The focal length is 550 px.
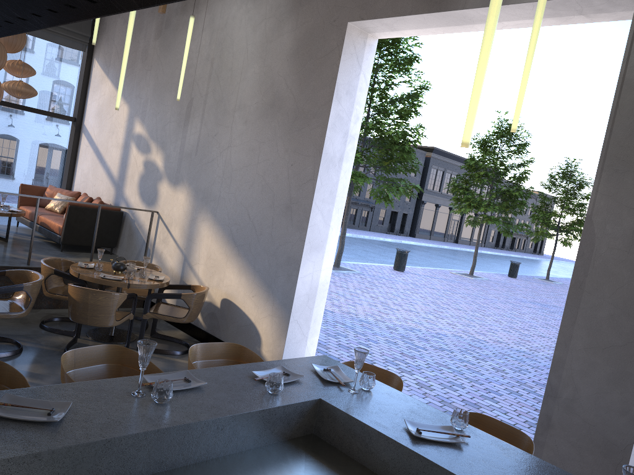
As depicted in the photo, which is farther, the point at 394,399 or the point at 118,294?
the point at 118,294

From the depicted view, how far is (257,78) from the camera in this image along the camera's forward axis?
6444 mm

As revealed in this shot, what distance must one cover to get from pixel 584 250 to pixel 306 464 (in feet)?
8.27

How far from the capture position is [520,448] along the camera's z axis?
2.89 meters

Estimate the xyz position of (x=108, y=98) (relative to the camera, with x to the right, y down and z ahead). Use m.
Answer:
(-3.50, -2.33, 9.20)

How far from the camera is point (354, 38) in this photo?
562 cm

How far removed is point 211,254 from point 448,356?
4.23 metres

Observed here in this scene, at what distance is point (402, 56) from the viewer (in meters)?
15.0

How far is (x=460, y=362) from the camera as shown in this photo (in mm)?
8497

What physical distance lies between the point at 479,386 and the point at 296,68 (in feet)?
15.6

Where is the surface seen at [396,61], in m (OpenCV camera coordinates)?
(2.18, -4.83, 15.05)

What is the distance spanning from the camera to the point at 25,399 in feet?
6.70

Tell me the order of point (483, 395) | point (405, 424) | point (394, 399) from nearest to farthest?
point (405, 424), point (394, 399), point (483, 395)

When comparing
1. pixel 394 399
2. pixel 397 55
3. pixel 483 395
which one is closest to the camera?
pixel 394 399

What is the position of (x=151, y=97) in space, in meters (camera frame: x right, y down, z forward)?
(-2.47, -2.09, 8.17)

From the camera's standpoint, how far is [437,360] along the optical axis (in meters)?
8.33

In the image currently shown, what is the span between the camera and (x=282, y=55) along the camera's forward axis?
6.17 metres

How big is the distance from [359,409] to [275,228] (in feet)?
11.7

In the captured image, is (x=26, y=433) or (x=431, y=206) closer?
(x=26, y=433)

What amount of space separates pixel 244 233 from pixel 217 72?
7.29ft

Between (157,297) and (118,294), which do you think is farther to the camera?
(157,297)

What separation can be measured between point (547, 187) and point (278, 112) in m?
24.7

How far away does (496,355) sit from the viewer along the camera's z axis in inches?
370
